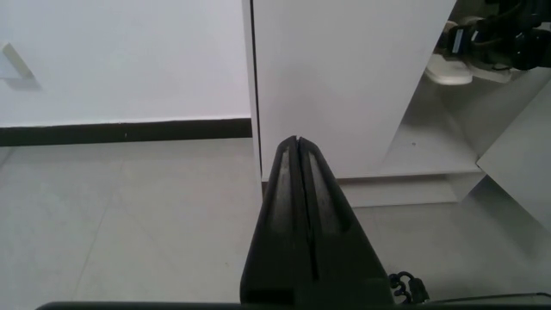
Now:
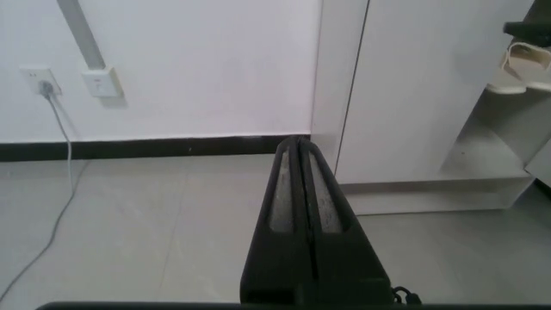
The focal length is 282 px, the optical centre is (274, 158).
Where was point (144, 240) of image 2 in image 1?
[62, 238]
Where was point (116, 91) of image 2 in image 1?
[19, 72]
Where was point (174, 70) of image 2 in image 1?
[84, 48]
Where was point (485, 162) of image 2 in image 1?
[436, 154]
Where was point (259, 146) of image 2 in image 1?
[199, 132]
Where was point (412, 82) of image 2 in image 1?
[325, 70]
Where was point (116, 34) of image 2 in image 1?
out of view
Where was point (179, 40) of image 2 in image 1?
[80, 13]
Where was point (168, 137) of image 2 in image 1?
[96, 122]
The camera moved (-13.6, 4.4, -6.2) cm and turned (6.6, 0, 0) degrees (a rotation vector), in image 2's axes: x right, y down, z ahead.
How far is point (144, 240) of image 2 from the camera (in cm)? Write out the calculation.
Match in image 1: (62, 238)
Lens distortion: small
With the camera's turn undone = (62, 238) rotated by (-6.6, 0, 0) degrees = (53, 274)
Parallax in x = 53 - 144 = -91 px
Pixels from centre = 53 - 274 = -221 px
Depth = (focal length · move right - pixels from centre · move ahead) / parallax = (282 · (-13.6) - (-221) · (-6.2)) / (-91) = (-3835.2 - 1370.2) / (-91) = -5205.4 / (-91) = 57.2 cm
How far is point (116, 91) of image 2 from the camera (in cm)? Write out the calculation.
Match in image 1: (19, 72)
Lens distortion: small
With the camera's turn undone = (19, 72) rotated by (-6.6, 0, 0) degrees = (26, 106)
Parallax in x = 26 - 116 = -90 px
Pixels from centre = 26 - 274 = -248 px
Depth = (focal length · move right - pixels from centre · move ahead) / parallax = (282 · (-13.6) - (-248) · (-6.2)) / (-90) = (-3835.2 - 1537.6) / (-90) = -5372.8 / (-90) = 59.7 cm
